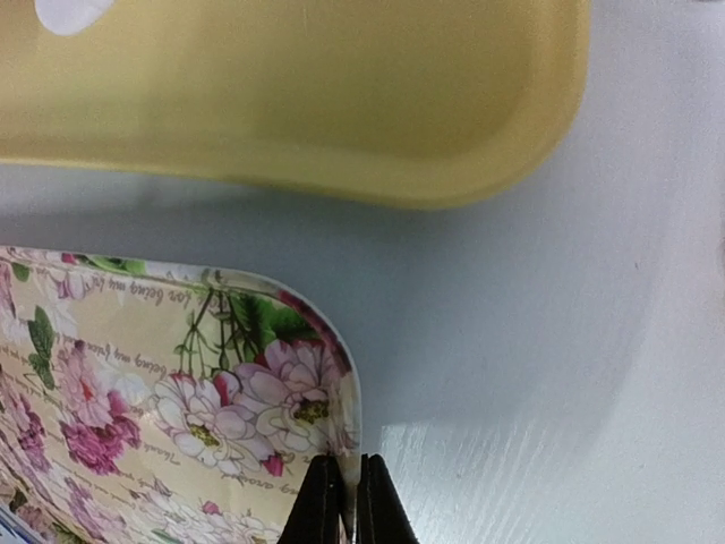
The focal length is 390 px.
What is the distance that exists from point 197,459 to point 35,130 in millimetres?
129

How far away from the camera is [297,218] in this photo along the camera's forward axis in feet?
0.309

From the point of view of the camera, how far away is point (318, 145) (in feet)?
0.285

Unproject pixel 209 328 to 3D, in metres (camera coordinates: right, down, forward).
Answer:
(-0.038, 0.014, 0.097)

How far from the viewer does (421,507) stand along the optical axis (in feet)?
0.366

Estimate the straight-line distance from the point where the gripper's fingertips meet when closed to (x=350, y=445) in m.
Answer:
0.007

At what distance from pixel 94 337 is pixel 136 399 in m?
0.025

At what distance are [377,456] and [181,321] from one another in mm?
62

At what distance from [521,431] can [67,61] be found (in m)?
0.185

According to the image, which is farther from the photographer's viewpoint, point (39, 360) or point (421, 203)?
point (39, 360)

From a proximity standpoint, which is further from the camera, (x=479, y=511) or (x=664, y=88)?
(x=479, y=511)

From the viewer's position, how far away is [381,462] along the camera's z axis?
0.086 metres

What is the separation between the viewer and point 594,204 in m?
0.080

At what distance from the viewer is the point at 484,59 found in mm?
75

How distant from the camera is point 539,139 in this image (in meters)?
0.076

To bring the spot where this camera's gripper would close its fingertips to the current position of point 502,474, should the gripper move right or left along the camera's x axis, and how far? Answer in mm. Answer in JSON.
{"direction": "right", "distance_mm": 43}

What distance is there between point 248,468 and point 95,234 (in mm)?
89

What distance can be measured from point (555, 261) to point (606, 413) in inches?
1.99

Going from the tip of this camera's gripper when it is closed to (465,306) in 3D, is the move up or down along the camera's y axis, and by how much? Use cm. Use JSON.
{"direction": "up", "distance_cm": 4.3}

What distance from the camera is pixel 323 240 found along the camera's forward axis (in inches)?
3.72

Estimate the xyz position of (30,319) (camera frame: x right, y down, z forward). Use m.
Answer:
(-0.126, 0.018, 0.115)

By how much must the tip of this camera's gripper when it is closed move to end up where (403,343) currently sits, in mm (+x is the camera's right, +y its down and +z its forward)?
(10, -33, 4)

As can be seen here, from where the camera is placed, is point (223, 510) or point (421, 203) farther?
point (223, 510)

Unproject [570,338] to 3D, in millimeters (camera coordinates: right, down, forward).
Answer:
(55, 17, 89)

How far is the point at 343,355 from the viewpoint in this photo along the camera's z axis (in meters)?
0.093
